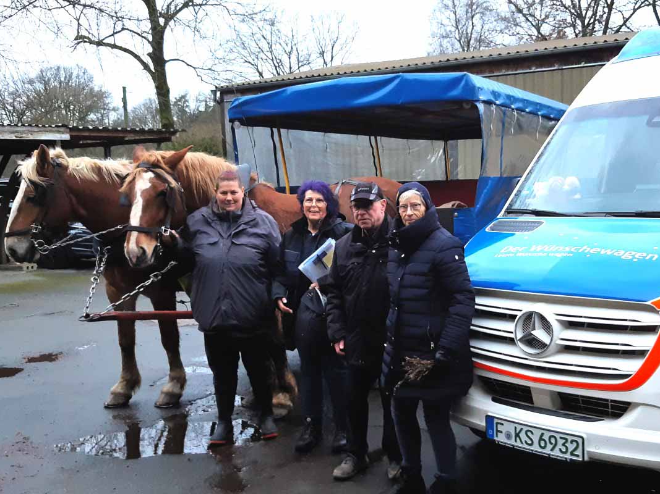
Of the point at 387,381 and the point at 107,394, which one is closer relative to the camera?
the point at 387,381

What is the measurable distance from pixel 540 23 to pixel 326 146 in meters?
30.6

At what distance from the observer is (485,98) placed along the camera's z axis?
5.17 m

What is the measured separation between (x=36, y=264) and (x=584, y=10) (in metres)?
29.4

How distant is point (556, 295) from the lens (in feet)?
9.00

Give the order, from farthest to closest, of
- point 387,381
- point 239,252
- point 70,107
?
point 70,107 > point 239,252 > point 387,381

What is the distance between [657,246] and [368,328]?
1.49 m

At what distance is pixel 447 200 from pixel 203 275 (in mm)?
5242

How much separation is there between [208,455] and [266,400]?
54cm

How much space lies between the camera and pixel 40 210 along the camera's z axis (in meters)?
4.49

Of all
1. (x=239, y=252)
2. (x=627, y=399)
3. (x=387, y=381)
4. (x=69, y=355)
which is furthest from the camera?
(x=69, y=355)

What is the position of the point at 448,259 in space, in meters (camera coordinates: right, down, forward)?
(0.57, 0.06, 2.96)

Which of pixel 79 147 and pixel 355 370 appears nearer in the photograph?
pixel 355 370

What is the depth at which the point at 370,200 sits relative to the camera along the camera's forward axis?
3349 millimetres

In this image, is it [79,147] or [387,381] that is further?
[79,147]

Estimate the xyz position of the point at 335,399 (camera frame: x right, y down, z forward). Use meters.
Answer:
(0.04, 0.97, 3.92)

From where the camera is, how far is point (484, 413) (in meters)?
3.01

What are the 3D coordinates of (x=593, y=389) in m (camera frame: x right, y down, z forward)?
(1.13, 0.61, 2.62)

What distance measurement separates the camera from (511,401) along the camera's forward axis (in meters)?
2.97

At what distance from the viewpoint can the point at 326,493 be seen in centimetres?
348

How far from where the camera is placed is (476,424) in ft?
10.0

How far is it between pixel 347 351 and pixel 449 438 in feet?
2.35

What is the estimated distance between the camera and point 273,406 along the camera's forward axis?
4790 millimetres
